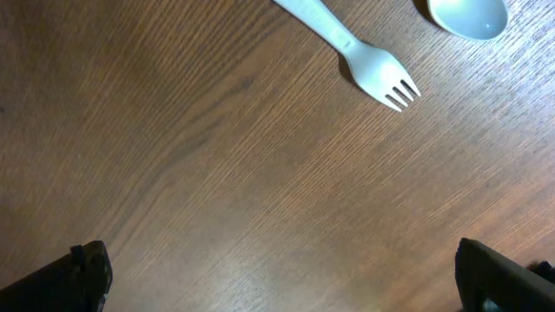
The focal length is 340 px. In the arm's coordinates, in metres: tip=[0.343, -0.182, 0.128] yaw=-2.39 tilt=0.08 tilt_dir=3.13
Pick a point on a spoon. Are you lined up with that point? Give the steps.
Spoon: at (468, 6)
Where the gripper would land: (263, 90)
Error right in the image ≈ 0.113 m
Error up in the image ≈ 0.052 m
Image right, in the arm's axes = (cos(yaw), sin(yaw)) = (cos(-2.39), sin(-2.39)) = (-0.731, -0.683)
Image up, in the arm's axes = (-sin(yaw), cos(yaw)) = (0.683, -0.731)
Move = error right · image right + error up · image up = 0.113 · (-0.731, -0.683) + 0.052 · (0.683, -0.731) = (-0.047, -0.115) m
Goal = tip + move = (0.343, -0.182) + (-0.047, -0.115) = (0.296, -0.297) m
Distance to move = √((-0.047)² + (-0.115)²) = 0.124 m
Lined up (within 0.02 m)? 0.124 ≥ 0.02, so no
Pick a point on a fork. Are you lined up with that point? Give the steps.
Fork: at (381, 77)
Where the gripper would land: (263, 90)
Error right in the image ≈ 0.070 m
Error up in the image ≈ 0.012 m
Image right, in the arm's axes = (cos(yaw), sin(yaw)) = (cos(-2.39), sin(-2.39)) = (-0.731, -0.683)
Image up, in the arm's axes = (-sin(yaw), cos(yaw)) = (0.683, -0.731)
Move = error right · image right + error up · image up = 0.070 · (-0.731, -0.683) + 0.012 · (0.683, -0.731) = (-0.043, -0.057) m
Goal = tip + move = (0.343, -0.182) + (-0.043, -0.057) = (0.300, -0.239) m
Distance to move = √((-0.043)² + (-0.057)²) = 0.071 m
Lined up (within 0.02 m)? 0.071 ≥ 0.02, so no
